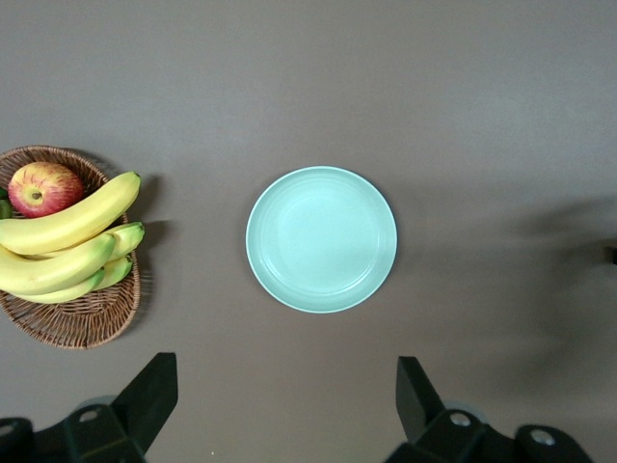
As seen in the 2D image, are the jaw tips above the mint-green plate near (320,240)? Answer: No.
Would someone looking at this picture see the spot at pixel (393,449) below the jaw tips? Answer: Yes.
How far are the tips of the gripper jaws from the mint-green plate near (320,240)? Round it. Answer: 0.36 meters.
